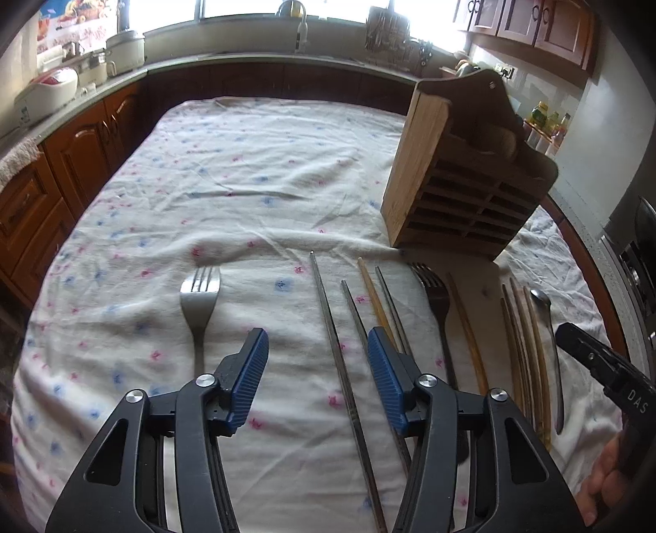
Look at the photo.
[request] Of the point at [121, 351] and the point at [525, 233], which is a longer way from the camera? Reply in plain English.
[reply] In this photo, of the point at [121, 351] and the point at [525, 233], the more distant one is the point at [525, 233].
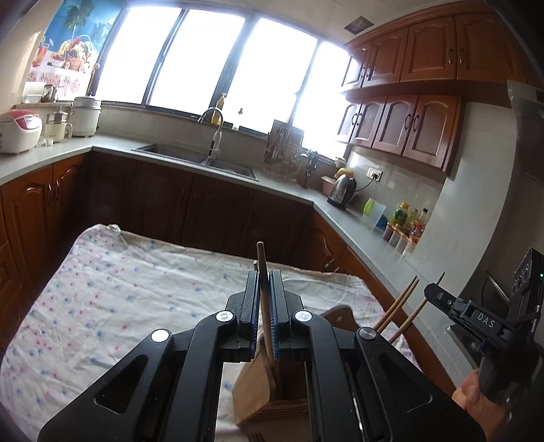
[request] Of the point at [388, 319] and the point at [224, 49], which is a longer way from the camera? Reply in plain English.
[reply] In this photo, of the point at [388, 319] and the point at [224, 49], the more distant one is the point at [224, 49].
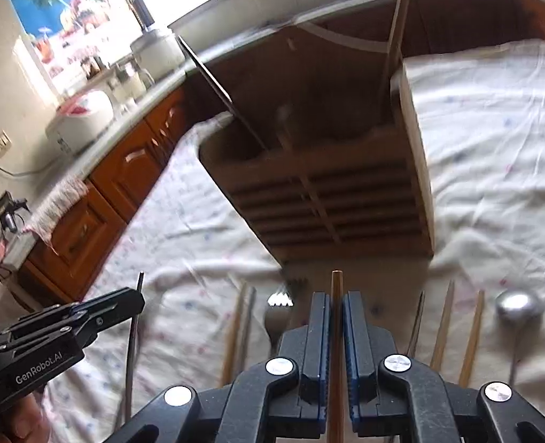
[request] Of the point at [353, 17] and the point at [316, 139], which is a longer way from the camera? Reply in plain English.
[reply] In this photo, of the point at [353, 17] and the point at [316, 139], the more distant one is the point at [353, 17].
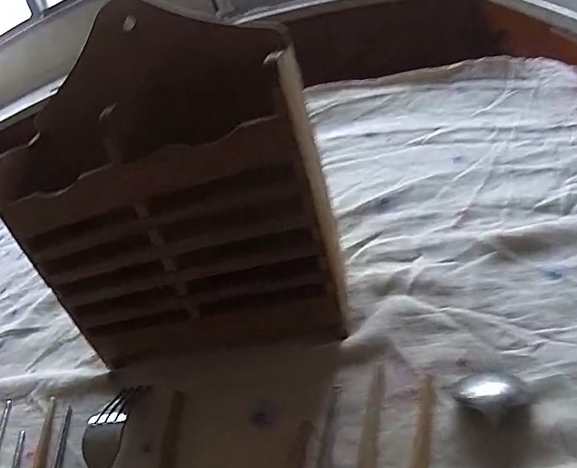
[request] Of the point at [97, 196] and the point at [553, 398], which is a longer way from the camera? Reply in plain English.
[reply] In this photo, of the point at [97, 196] and the point at [553, 398], the more distant one is the point at [97, 196].
